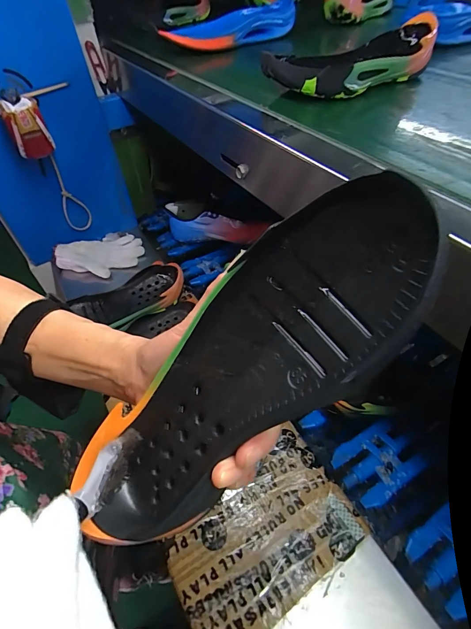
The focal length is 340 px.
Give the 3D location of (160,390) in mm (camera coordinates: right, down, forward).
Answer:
(-51, 51, 230)

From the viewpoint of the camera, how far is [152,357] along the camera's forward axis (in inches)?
9.34

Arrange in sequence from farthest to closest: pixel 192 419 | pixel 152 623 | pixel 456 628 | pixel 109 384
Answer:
pixel 152 623 → pixel 456 628 → pixel 109 384 → pixel 192 419

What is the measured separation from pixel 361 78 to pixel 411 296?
396 millimetres

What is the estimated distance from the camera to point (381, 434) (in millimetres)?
558

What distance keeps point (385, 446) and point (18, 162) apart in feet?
2.948

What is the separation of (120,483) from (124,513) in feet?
0.067

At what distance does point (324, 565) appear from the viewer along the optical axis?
1.390 ft

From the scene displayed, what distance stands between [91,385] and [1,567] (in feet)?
0.486

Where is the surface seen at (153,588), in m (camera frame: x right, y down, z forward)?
(-0.235, 0.785, 0.980)

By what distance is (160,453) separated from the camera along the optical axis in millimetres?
224

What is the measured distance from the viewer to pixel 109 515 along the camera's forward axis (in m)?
0.208

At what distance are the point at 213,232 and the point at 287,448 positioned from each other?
0.565m

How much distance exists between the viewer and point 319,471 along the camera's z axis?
0.495 meters

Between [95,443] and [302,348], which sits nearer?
[302,348]

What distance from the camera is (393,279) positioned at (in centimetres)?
15.1

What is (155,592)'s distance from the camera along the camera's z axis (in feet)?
3.200

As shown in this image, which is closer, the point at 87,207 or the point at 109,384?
the point at 109,384

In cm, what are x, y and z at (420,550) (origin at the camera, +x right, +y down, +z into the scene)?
(24.5, 31.1, 45.3)

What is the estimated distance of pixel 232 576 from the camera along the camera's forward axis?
0.419m

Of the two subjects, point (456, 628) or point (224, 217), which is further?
point (224, 217)

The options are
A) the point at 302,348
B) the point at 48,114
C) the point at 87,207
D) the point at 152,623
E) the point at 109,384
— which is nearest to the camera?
the point at 302,348

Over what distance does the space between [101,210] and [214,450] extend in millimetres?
806
